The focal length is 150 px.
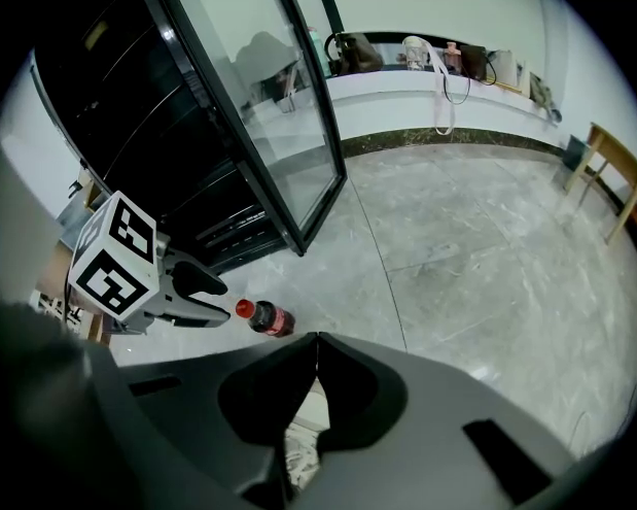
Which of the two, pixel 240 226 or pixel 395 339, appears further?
pixel 240 226

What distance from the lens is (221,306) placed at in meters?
0.450

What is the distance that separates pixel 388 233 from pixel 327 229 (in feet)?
0.622

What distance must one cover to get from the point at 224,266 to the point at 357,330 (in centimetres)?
46.7

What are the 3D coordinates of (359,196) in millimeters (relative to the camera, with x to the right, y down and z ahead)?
(155, -221, 555)

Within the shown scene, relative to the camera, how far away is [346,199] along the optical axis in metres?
0.565

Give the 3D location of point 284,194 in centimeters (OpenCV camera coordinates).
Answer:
(-8.0, -14.4, 35.0)

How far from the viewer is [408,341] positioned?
0.269 metres

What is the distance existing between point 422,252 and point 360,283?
7.32 inches

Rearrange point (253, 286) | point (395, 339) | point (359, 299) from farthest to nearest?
point (253, 286), point (359, 299), point (395, 339)

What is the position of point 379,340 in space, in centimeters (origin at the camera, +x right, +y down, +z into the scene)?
(12.7, 17.8, 28.8)

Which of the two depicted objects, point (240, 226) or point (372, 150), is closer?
point (240, 226)

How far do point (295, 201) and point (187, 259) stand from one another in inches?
11.31

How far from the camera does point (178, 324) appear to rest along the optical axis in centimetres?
13.2

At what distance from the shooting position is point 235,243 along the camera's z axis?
19.86 inches

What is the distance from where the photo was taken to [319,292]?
1.273 feet

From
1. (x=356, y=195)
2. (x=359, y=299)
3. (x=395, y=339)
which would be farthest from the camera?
(x=356, y=195)

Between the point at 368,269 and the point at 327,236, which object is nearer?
the point at 368,269

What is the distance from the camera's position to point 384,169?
62.1 centimetres

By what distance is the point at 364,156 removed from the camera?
2.432 ft

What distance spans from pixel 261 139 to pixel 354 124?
2.055 ft

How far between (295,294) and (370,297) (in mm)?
192

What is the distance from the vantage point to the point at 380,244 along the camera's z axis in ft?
1.363
